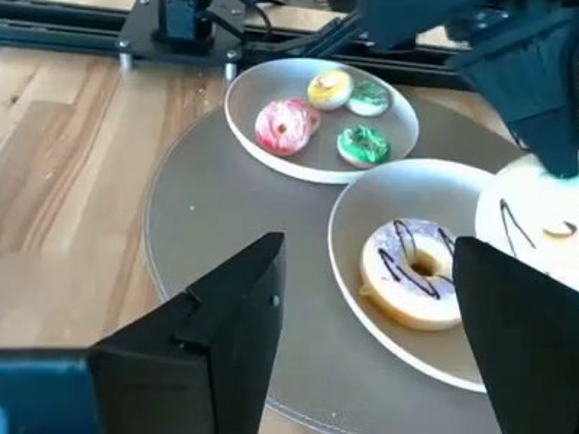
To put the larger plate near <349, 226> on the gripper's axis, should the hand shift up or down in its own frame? Down.
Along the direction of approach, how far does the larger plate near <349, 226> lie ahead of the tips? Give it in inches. Roughly 8.7 inches.
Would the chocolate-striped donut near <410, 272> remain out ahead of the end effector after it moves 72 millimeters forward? Yes.
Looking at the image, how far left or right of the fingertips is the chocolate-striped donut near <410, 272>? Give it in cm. Right: 3.8 centimeters.
